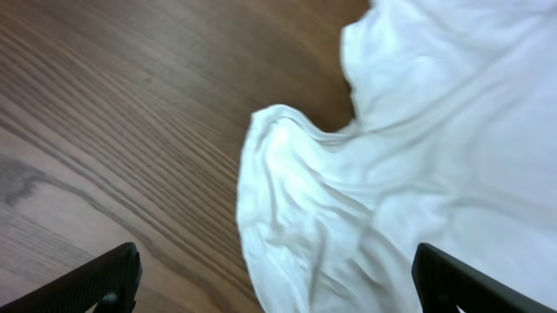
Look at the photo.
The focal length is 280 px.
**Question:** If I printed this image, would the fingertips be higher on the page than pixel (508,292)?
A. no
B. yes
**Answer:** B

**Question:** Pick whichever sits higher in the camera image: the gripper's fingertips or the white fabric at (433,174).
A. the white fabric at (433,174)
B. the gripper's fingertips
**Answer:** A

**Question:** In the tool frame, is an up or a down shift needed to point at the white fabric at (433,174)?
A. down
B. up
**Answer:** A

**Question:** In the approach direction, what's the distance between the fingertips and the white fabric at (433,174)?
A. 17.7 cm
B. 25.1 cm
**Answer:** A

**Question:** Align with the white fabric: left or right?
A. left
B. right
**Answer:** B

